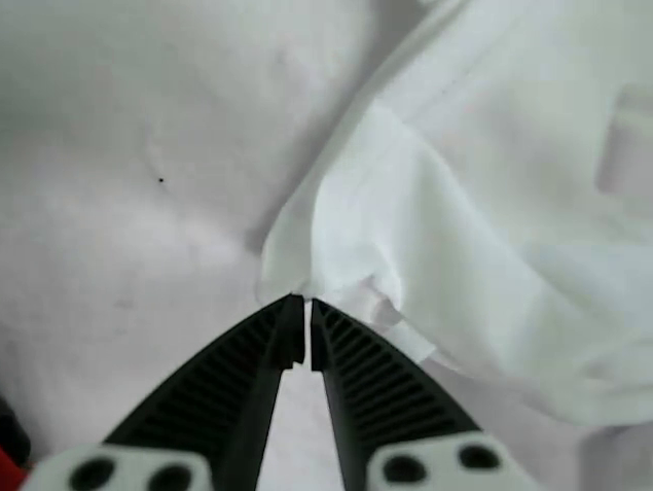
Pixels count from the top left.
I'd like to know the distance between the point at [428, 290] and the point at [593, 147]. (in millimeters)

approx. 60 millimeters

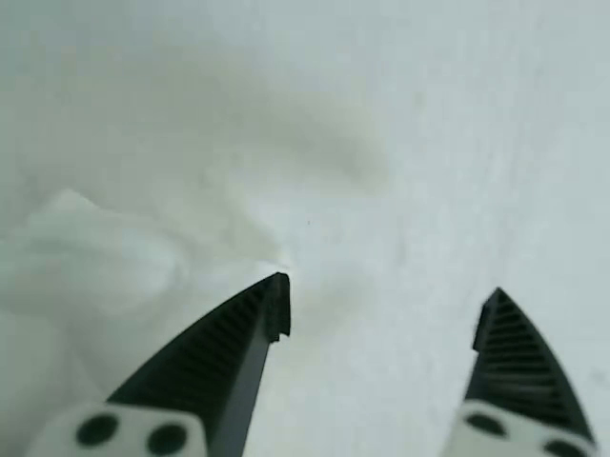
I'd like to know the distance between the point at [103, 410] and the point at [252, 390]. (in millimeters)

approx. 39 millimeters

